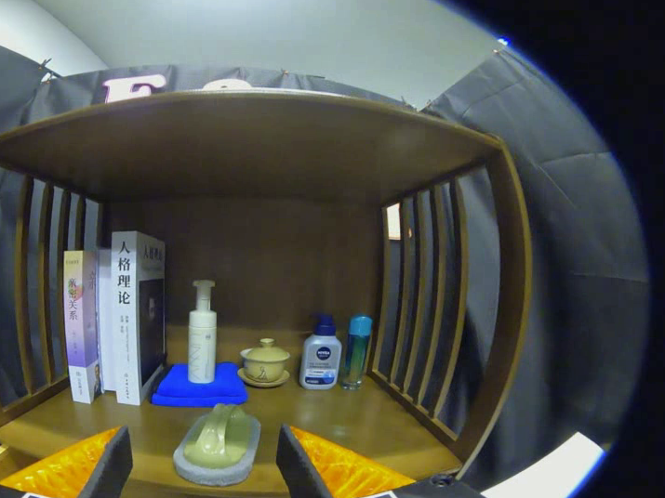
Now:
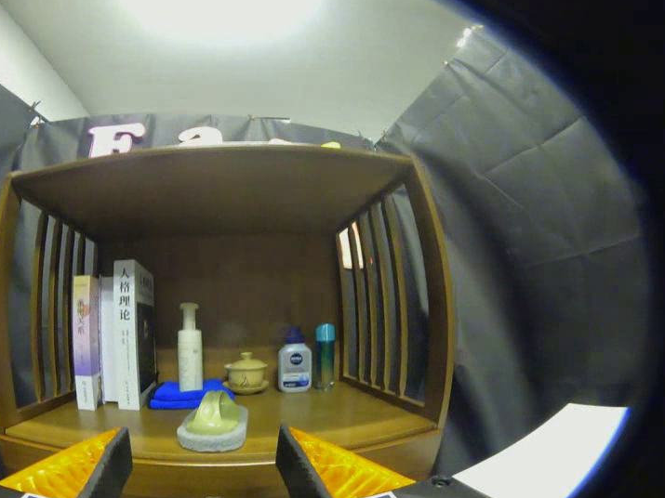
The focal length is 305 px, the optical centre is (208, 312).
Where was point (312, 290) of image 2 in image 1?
[351, 272]
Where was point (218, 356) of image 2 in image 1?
[235, 337]
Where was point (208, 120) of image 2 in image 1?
[236, 72]
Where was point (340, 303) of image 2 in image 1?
[381, 292]
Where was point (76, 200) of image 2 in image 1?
[74, 157]
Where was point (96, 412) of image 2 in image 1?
[93, 404]
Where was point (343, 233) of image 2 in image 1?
[393, 209]
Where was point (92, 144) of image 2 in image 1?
[107, 96]
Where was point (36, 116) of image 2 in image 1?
[47, 72]
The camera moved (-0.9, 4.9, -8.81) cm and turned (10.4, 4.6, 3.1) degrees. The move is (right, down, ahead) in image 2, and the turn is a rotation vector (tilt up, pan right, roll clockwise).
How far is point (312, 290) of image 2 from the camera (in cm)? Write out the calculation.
Match in image 1: (351, 272)
Lens distortion: too large to triangulate
Depth by eye: about 63.3 cm
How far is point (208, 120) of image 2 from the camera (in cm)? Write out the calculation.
Match in image 1: (236, 72)
Lens distortion: too large to triangulate
Depth by eye: about 127.4 cm
